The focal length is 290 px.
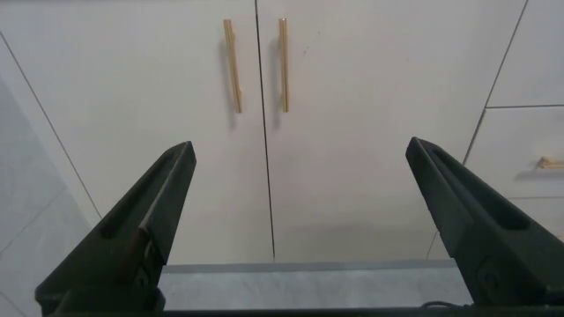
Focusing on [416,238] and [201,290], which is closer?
[416,238]

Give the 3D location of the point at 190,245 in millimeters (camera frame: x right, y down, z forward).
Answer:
(-212, 195, 683)

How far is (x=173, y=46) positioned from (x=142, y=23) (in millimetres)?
49

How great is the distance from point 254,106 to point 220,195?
212 mm

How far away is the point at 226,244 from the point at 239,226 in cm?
6.9

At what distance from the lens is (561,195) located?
60.4 cm

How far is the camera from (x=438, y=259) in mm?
726

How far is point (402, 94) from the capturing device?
475mm

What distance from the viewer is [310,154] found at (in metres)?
0.54

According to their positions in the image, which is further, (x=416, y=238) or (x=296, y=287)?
(x=296, y=287)

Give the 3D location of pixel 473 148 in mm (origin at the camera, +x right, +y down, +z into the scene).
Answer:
(362, -27, 535)

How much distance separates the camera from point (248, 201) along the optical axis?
60.5cm

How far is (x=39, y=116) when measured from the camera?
0.49 meters

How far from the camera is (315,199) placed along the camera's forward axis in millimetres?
604

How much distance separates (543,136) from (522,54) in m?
0.18

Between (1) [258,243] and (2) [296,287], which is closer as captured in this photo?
(1) [258,243]

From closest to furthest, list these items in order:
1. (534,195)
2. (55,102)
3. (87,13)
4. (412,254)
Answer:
1. (87,13)
2. (55,102)
3. (534,195)
4. (412,254)

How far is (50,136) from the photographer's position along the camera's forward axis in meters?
0.52

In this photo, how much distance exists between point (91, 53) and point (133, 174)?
230mm

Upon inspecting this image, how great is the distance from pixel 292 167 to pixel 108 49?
0.36m

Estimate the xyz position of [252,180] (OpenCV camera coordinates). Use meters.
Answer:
(-0.055, 0.036, 0.574)

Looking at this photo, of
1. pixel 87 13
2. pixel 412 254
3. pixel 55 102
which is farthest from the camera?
pixel 412 254

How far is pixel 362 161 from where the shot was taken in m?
0.55
